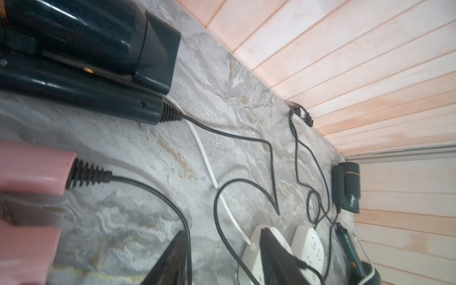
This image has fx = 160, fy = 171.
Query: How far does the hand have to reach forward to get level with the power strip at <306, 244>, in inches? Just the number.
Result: 5.7
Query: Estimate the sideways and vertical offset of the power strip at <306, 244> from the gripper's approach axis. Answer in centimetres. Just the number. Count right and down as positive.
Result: (+16.9, +22.7)
